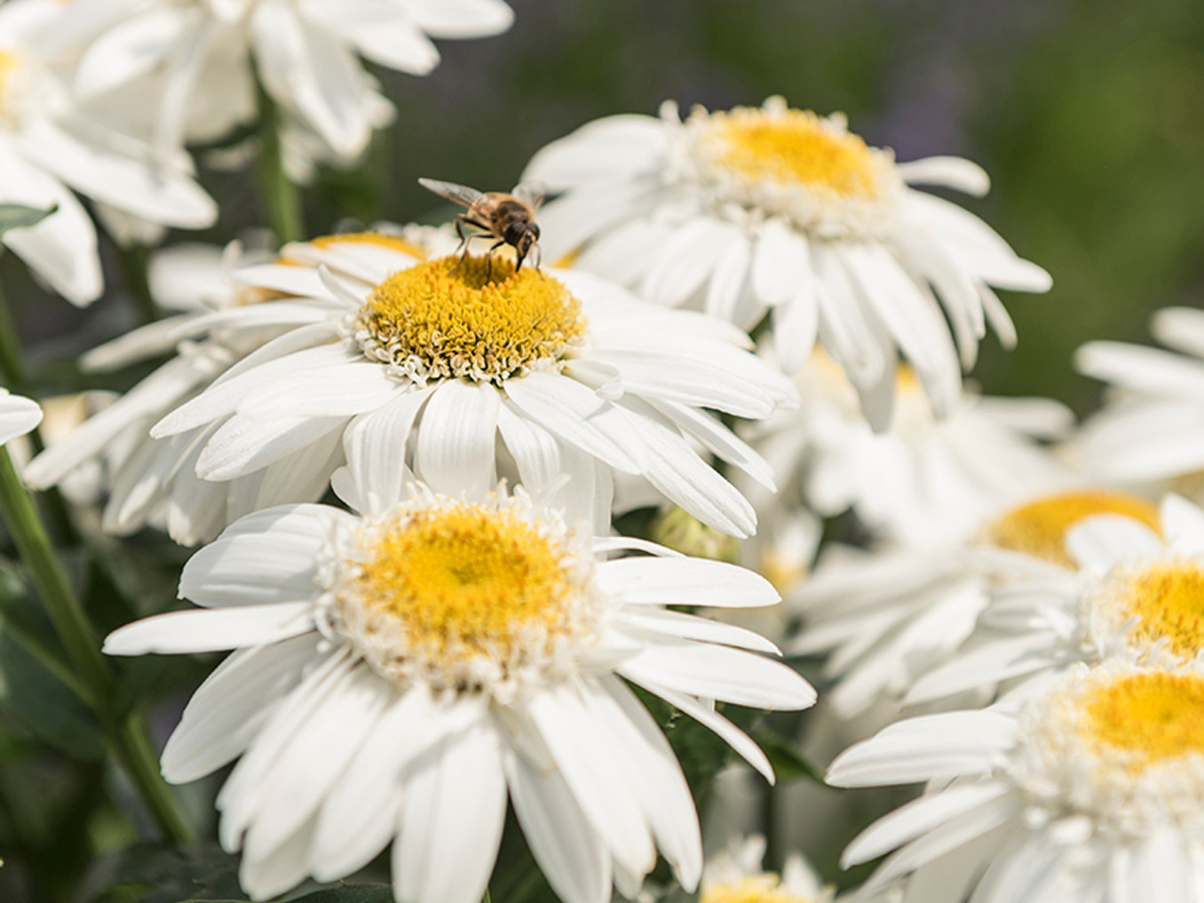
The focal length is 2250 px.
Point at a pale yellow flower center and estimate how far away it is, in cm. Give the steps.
Location: (471, 320)
Edges: (359, 320), (582, 318)
Size in pixels = √((582 − 359)² + (320 − 318)²) = 223 px
Physical size ≈ 2.4 cm
Depth = focal length × physical size / size in pixels = 2250 × 2.4 / 223 = 24.2 cm
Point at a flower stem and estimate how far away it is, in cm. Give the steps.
Location: (276, 174)
Edges: (256, 75), (288, 241)
Size in pixels = √((288 − 256)² + (241 − 75)²) = 169 px
Physical size ≈ 2.3 cm
Depth = focal length × physical size / size in pixels = 2250 × 2.3 / 169 = 30.6 cm
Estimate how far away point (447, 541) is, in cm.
21.5
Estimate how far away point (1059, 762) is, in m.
0.21
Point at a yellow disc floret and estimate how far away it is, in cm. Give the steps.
Location: (461, 595)
Edges: (341, 600), (583, 587)
Size in pixels = √((583 − 341)² + (600 − 587)²) = 242 px
Physical size ≈ 2.3 cm
Depth = focal length × physical size / size in pixels = 2250 × 2.3 / 242 = 21.4 cm
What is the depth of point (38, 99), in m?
0.29
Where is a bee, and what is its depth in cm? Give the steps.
Location: (495, 217)
Edges: (421, 183), (538, 238)
Size in pixels = √((538 − 421)² + (238 − 183)²) = 129 px
Physical size ≈ 1.5 cm
Depth = focal length × physical size / size in pixels = 2250 × 1.5 / 129 = 26.2 cm
